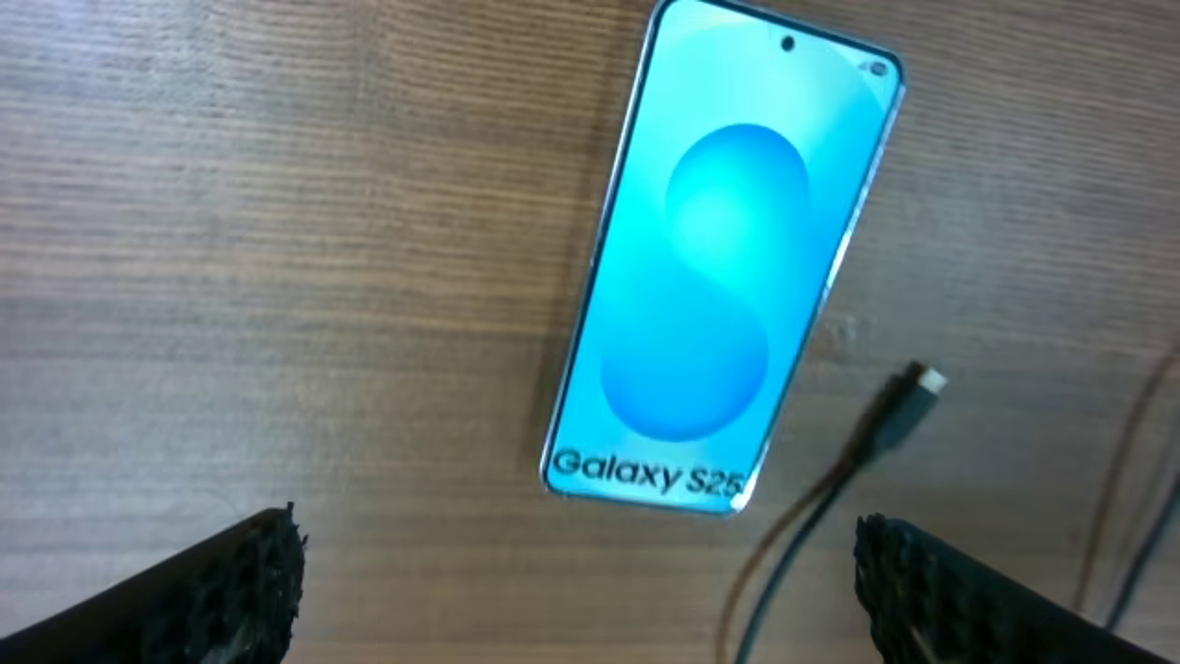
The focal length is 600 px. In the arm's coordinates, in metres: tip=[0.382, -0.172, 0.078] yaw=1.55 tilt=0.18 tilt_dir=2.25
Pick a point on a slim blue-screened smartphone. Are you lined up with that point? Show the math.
Slim blue-screened smartphone: at (764, 94)
Where the gripper would land: (545, 346)
Gap right in the picture: about 0.057 m
Gap up in the picture: about 0.071 m
Picture right, in the arm's axes = (cos(yaw), sin(yaw)) = (cos(1.55), sin(1.55)) = (0.021, 1.000)
Picture up, in the arm's axes = (-sin(yaw), cos(yaw)) = (-1.000, 0.021)
Move = gap right * picture right + gap up * picture up = 0.057 * (0.021, 1.000) + 0.071 * (-1.000, 0.021) = (-0.070, 0.058) m
Goal = tip + move = (0.382, -0.172) + (-0.070, 0.058) = (0.312, -0.114) m
Distance to move = sqrt((-0.070)^2 + 0.058^2) = 0.091 m
Lined up (within 0.02 m)? 0.091 >= 0.02, so no
